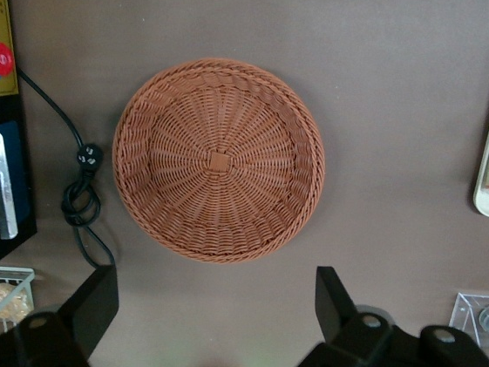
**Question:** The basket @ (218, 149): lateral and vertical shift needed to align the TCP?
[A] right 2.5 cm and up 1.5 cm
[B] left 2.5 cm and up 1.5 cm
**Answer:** B

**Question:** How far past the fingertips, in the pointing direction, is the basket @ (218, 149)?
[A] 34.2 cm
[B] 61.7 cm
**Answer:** A

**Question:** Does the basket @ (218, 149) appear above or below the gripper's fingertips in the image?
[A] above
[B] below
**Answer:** A

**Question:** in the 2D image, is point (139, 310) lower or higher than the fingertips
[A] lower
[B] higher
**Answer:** A

